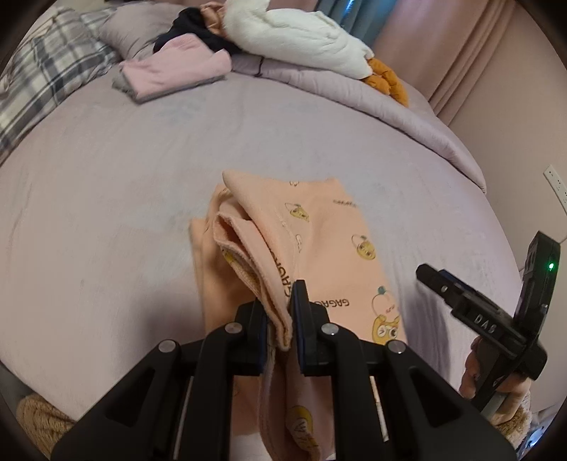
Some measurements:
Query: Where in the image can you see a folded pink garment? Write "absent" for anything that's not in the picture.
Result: (174, 71)
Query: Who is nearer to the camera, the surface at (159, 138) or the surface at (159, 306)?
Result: the surface at (159, 306)
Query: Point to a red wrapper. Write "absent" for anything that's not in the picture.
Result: absent
